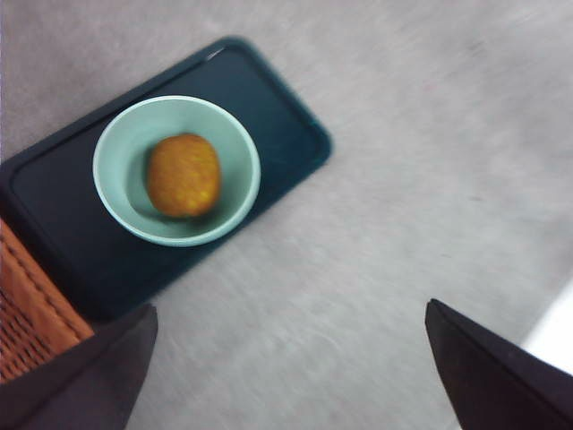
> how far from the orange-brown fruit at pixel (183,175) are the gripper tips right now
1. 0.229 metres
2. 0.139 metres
1
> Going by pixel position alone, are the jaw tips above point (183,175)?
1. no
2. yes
1
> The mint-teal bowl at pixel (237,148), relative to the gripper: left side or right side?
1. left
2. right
1
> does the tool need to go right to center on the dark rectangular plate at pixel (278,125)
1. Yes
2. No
2
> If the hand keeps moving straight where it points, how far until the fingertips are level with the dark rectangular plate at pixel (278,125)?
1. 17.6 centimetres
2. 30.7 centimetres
2
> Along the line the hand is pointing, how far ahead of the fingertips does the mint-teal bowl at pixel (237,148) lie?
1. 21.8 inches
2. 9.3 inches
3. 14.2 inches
2
